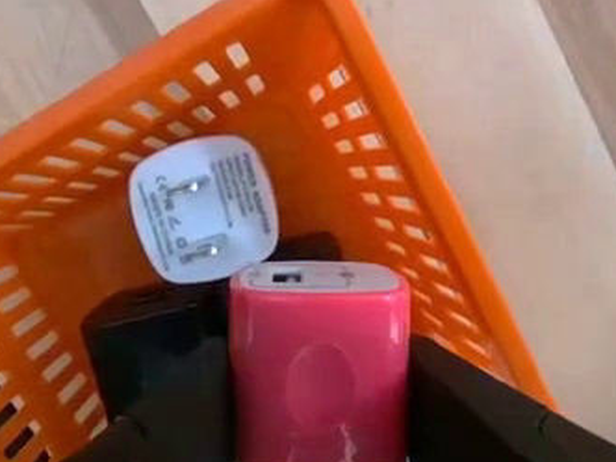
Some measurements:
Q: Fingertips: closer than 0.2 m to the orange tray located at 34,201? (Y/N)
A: Y.
